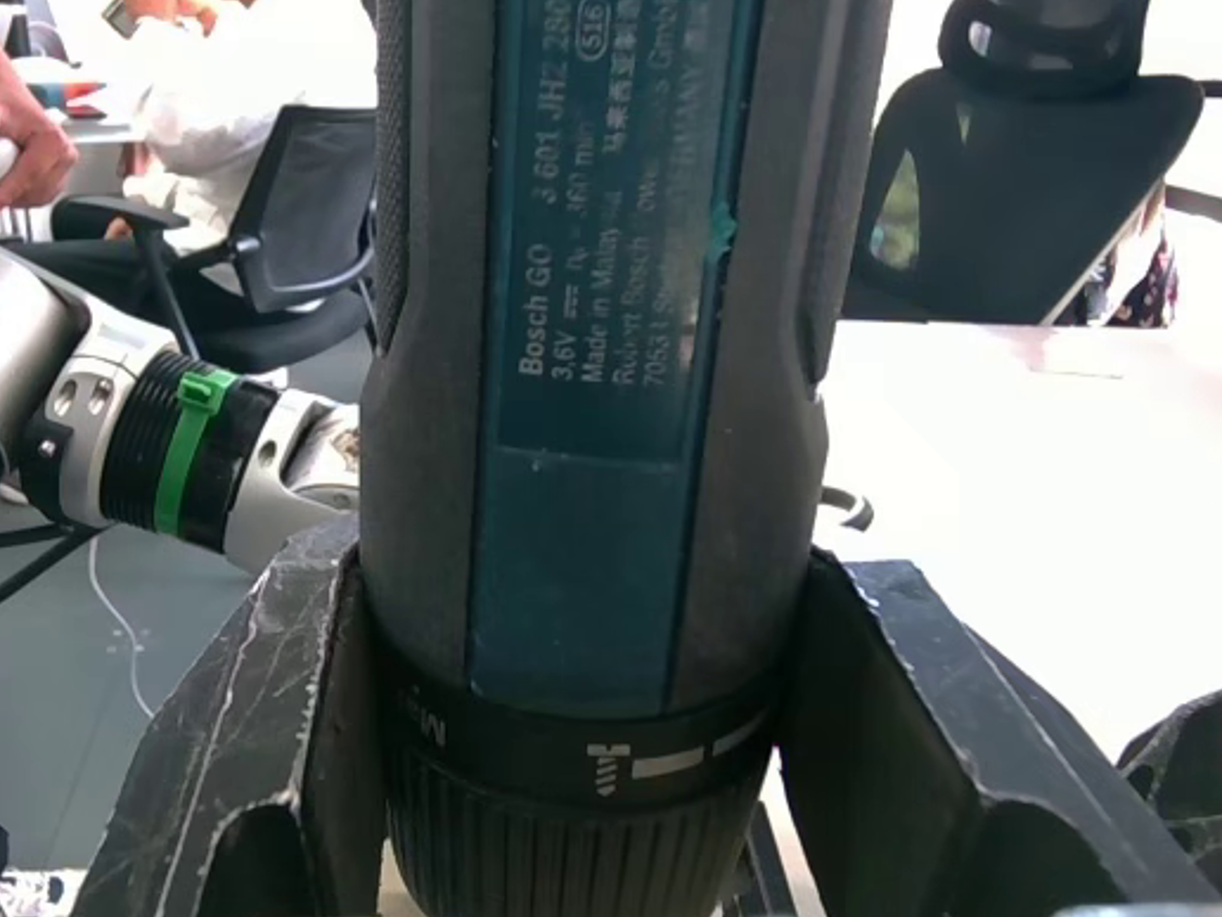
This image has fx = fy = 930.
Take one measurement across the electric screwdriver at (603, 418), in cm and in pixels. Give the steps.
Actual size ≈ 3.4 cm
Edges: (363, 410), (822, 427)
Apparent size = √((822 − 363)² + (427 − 410)²) = 459 px
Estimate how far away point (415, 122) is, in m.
0.06
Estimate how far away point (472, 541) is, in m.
0.07
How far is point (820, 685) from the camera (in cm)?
7.4
